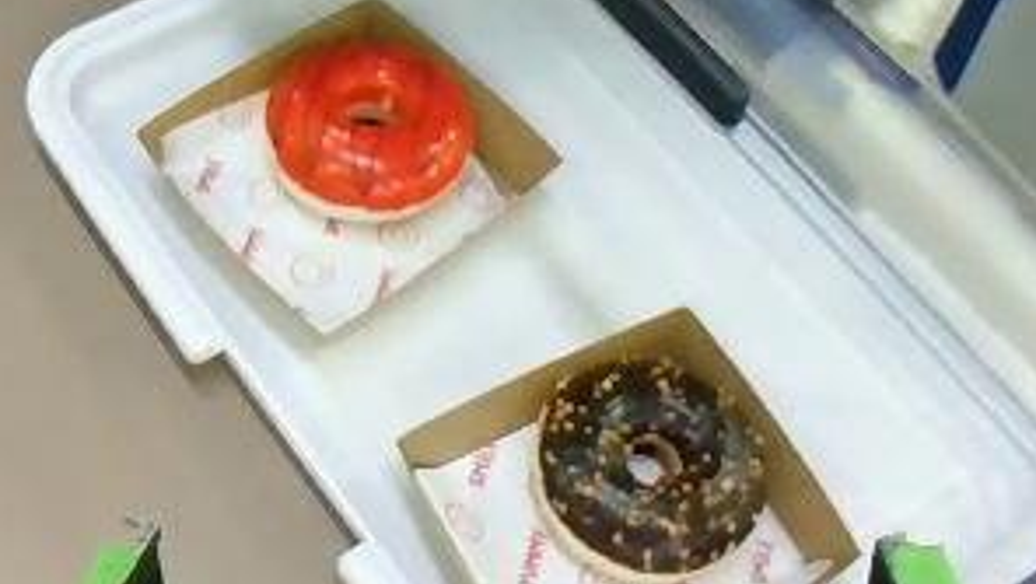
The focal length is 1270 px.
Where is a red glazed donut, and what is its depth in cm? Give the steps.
Pixel: (369, 124)
Edges: (271, 131), (470, 131)
Size in pixels = 470 - 271 = 199 px
True size ≈ 8.8 cm
Distance = focal length · true size / size in pixels = 1270 · 8.8 / 199 = 56.2 cm
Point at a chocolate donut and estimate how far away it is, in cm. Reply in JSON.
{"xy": [635, 526], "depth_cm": 46.7}
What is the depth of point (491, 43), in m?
0.63
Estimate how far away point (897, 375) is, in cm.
56.2
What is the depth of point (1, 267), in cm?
52.2
